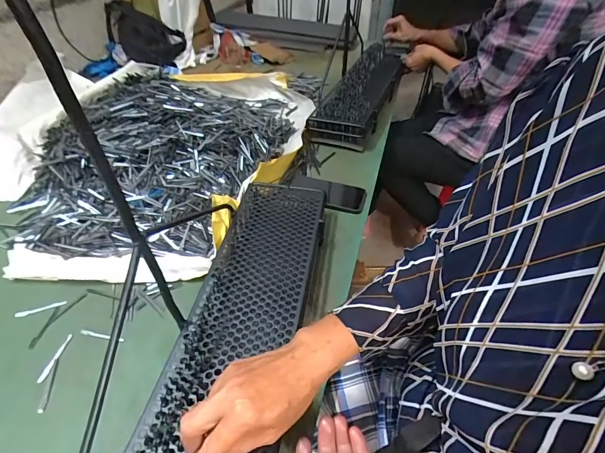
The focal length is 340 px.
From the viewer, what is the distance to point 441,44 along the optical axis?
3.594ft

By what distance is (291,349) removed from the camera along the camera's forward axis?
32.0 cm

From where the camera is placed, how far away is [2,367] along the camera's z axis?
47.4 cm

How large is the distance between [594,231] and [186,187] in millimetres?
660

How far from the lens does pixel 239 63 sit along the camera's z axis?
4.377 ft

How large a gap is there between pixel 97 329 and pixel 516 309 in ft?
1.754

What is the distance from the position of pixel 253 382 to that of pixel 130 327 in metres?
0.310

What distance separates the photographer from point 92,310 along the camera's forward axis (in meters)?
0.528

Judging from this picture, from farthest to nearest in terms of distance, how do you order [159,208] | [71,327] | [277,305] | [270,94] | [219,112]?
[270,94]
[219,112]
[159,208]
[71,327]
[277,305]

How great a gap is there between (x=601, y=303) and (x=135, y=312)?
1.811 ft

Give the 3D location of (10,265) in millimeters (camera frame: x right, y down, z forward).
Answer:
(-489, 66, 577)

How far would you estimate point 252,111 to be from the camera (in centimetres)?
97.1

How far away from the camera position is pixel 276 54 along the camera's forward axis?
4.393ft

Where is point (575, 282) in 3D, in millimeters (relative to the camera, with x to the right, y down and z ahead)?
(174, 36, 212)

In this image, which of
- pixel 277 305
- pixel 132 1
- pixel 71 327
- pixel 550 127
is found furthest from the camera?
pixel 132 1

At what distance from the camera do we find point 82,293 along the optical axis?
1.806ft

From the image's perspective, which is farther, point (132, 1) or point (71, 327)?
point (132, 1)

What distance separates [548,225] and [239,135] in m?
0.686

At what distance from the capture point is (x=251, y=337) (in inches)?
16.42

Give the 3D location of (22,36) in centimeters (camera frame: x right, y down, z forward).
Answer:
(-82.0, -55.7, 100.4)

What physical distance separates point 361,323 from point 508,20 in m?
0.801

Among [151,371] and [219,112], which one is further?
[219,112]

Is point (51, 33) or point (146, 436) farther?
point (51, 33)
